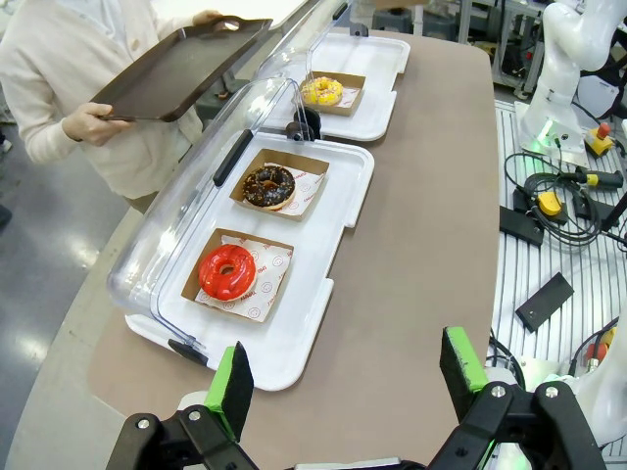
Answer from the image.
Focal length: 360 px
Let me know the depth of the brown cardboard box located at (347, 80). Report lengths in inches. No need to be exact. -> 31
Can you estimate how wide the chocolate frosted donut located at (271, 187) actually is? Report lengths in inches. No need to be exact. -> 4
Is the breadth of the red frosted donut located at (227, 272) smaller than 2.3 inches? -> No
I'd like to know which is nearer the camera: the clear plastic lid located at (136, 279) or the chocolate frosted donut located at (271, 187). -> clear plastic lid
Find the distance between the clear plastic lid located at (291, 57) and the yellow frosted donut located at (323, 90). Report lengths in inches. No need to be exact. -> 8
